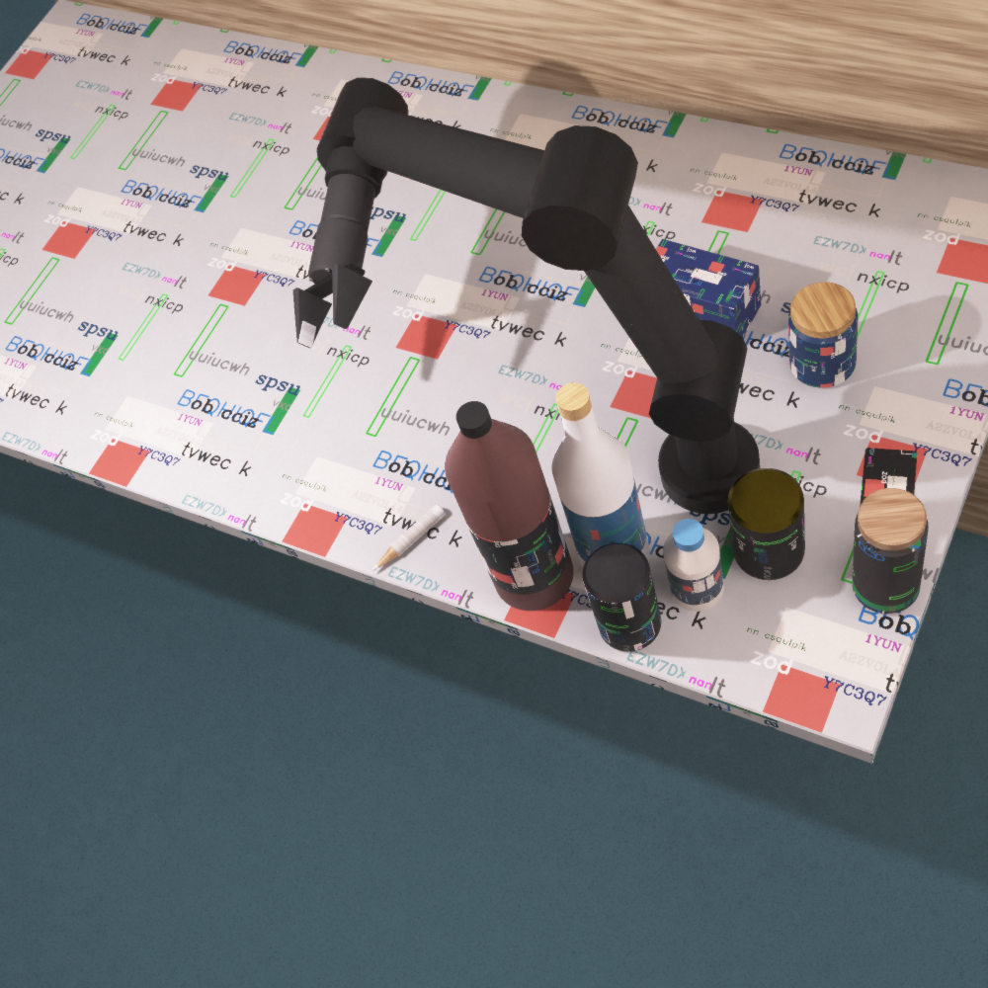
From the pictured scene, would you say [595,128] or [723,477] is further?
[723,477]

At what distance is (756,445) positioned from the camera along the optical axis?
57.52 inches

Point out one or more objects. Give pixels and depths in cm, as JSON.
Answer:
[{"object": "jar", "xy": [889, 550], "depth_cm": 125.8}]

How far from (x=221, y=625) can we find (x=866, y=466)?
144.3 cm

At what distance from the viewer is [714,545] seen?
134.4 centimetres

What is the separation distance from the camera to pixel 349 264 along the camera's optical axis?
4.687ft

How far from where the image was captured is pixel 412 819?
7.449 feet

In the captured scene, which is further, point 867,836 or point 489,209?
point 867,836

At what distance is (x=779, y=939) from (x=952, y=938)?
0.828ft

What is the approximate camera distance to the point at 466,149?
127.3cm

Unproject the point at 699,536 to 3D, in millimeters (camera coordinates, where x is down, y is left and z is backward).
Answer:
(42, -199, -1318)

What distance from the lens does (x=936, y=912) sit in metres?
2.030

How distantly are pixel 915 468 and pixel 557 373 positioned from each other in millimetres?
422

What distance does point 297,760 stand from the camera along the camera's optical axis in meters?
2.368

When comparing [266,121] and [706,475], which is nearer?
[706,475]

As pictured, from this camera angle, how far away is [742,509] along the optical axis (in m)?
1.336

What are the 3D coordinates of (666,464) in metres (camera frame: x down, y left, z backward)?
(-0.032, -0.187, -1.468)

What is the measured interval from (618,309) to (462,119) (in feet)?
2.412
